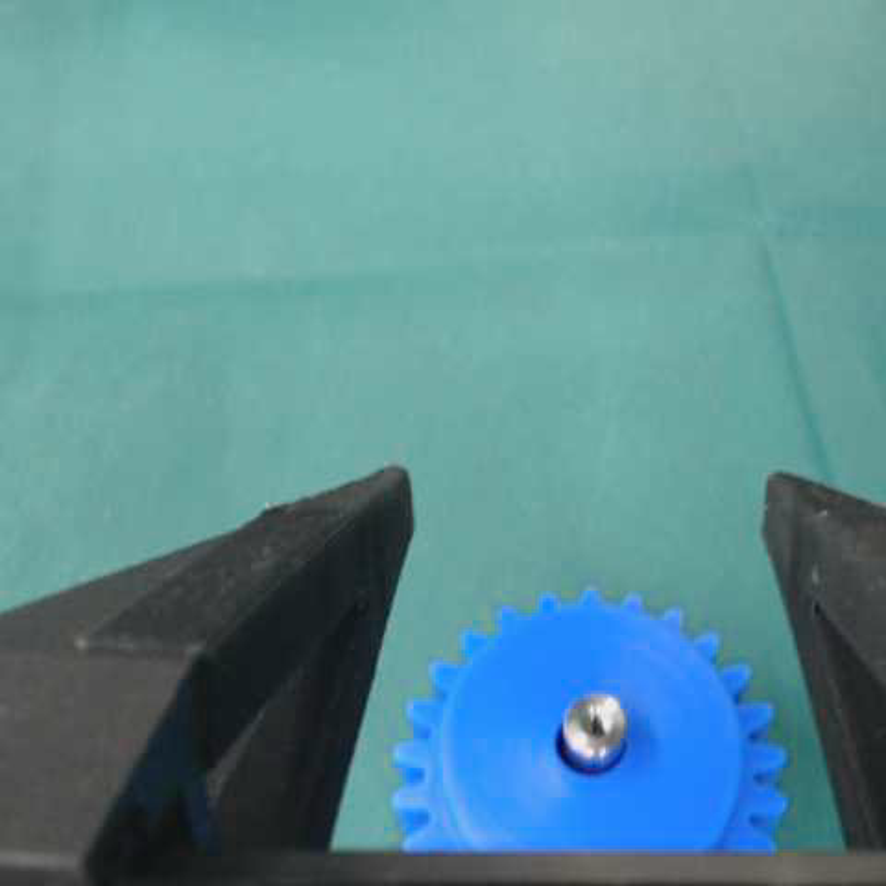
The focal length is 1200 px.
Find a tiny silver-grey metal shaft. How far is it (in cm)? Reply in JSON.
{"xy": [591, 730], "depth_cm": 22.4}
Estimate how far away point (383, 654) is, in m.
0.287
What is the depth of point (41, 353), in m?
0.334
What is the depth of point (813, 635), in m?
0.135
